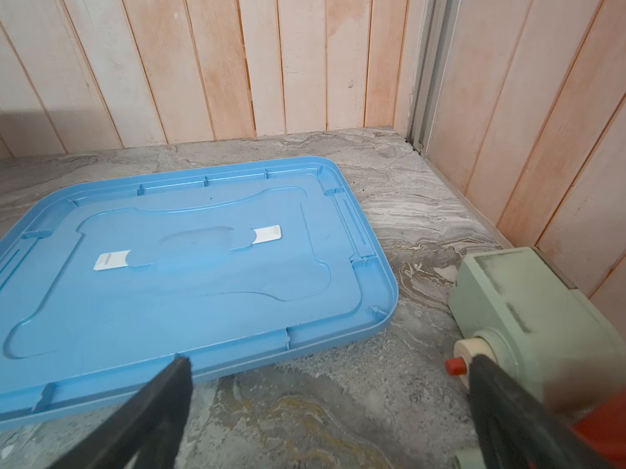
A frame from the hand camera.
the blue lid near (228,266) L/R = left
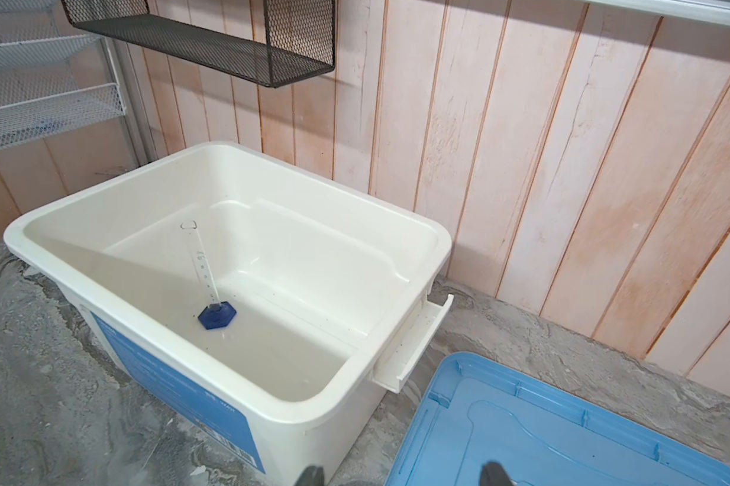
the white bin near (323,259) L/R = left
